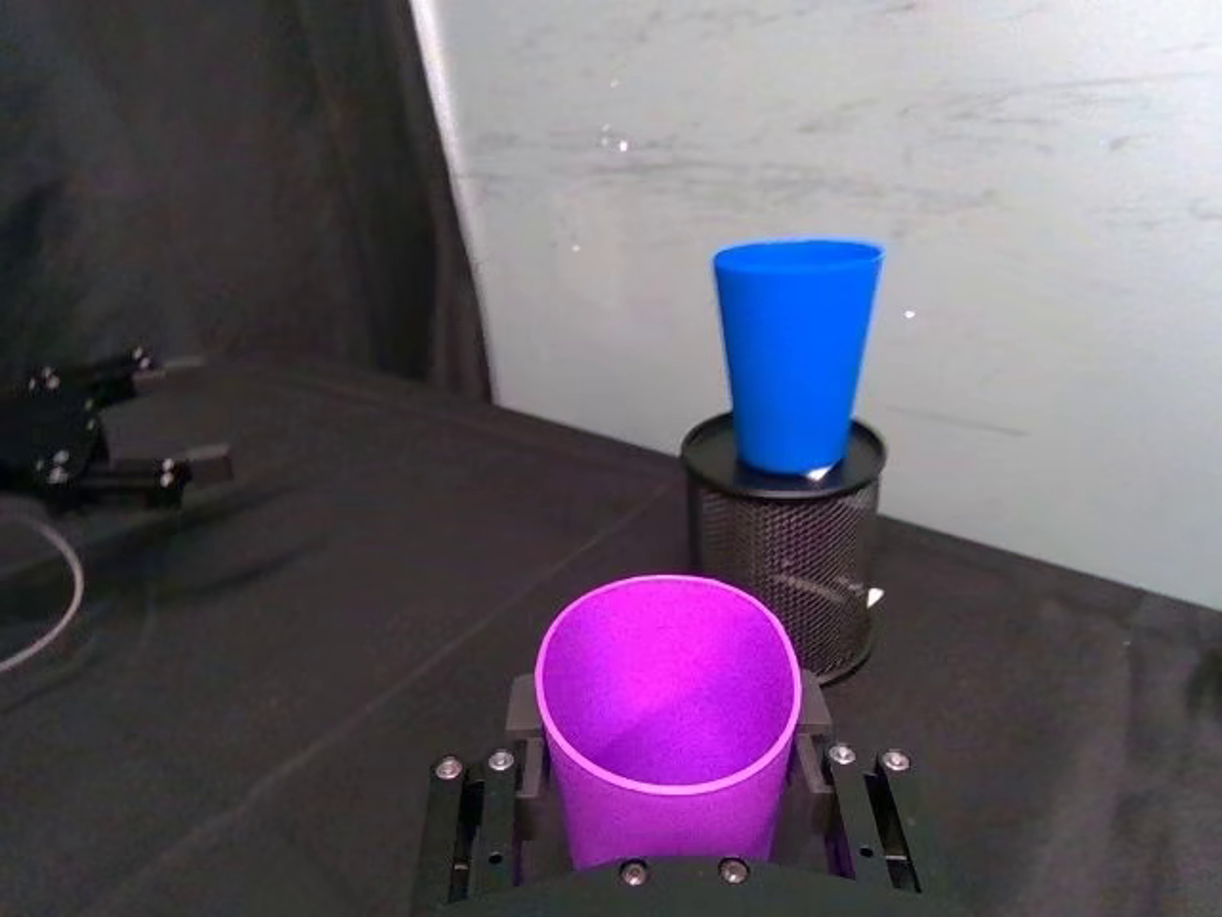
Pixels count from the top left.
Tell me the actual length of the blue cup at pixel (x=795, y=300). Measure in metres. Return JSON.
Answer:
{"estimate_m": 0.097}
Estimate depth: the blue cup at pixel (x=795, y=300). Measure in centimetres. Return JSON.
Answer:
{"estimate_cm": 26.0}
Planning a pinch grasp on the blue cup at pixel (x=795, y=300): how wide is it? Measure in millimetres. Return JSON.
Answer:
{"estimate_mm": 50}
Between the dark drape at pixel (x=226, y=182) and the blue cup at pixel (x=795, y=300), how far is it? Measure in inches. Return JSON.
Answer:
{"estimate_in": 29.9}
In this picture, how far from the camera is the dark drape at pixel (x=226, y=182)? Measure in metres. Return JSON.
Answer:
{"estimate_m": 0.801}
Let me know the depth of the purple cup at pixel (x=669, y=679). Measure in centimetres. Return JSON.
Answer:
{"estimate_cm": 17.3}
